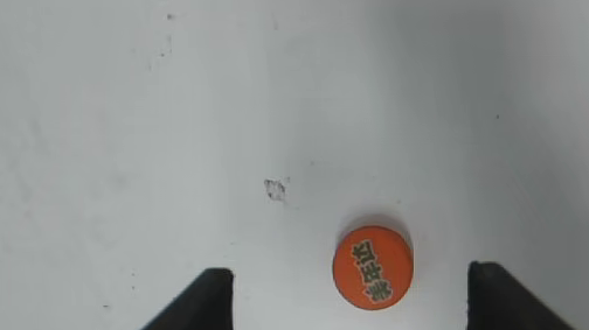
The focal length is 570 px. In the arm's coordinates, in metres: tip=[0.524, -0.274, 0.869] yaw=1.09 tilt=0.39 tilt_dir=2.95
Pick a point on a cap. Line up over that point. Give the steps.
Cap: pixel (373, 267)
Spot straight below the gripper: (372, 254)
Offset right in the image ≈ 0.000 m
Offset up in the image ≈ -0.004 m
Image right, in the arm's axes = (cos(yaw), sin(yaw)) = (cos(1.09), sin(1.09)) = (0.462, 0.887)
Image up, in the arm's axes = (-sin(yaw), cos(yaw)) = (-0.887, 0.462)
Move = offset right × image right + offset up × image up = 0.000 × (0.462, 0.887) + (-0.004) × (-0.887, 0.462) = (0.004, -0.002) m
Target = tip + move = (0.524, -0.274) + (0.004, -0.002) = (0.528, -0.276) m
Length of the move = √(0.004² + (-0.002)²) = 0.004 m
Lined up already (within 0.02 m)? 0.004 < 0.02, so yes
